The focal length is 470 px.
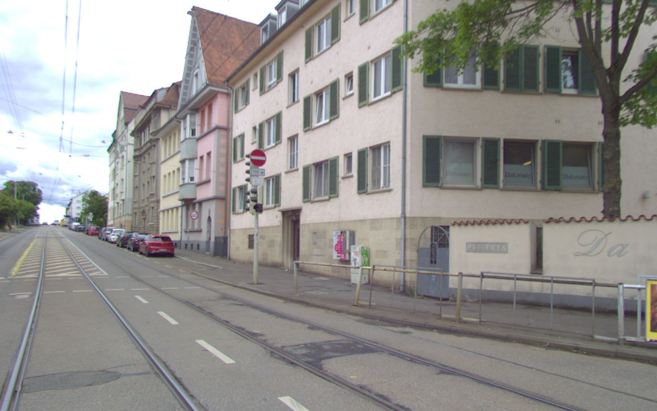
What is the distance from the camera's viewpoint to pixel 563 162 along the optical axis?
1455 cm

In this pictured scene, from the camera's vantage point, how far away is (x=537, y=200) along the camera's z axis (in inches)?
569

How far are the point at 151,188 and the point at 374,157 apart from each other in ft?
132

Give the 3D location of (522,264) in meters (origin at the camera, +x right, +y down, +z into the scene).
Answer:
(4.58, 1.35, 11.02)

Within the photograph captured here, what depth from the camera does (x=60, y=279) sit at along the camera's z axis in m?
17.3

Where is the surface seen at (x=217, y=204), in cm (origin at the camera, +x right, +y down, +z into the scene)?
(-735, -6, 3072)

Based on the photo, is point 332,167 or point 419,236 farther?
point 332,167

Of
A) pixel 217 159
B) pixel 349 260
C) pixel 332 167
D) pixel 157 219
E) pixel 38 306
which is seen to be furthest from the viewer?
pixel 157 219

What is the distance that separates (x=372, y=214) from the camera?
15.6m

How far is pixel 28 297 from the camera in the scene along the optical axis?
12476 millimetres

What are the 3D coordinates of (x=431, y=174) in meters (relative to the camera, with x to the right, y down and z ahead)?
(3.08, -0.91, 14.12)

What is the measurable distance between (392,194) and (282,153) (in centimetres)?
855

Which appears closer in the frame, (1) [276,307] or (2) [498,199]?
(1) [276,307]

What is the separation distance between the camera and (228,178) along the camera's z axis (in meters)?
31.2

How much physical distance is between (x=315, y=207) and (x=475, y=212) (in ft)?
22.7

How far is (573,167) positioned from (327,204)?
886 centimetres

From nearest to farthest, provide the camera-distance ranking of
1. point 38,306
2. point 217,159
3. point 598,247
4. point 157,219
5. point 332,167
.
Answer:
point 598,247, point 38,306, point 332,167, point 217,159, point 157,219

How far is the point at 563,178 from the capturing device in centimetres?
1449

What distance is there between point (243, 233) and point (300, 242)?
7.05 m

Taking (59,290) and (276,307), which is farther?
(59,290)

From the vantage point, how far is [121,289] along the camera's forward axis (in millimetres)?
14534

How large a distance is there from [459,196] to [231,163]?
20.3 metres

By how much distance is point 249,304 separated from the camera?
11680 mm
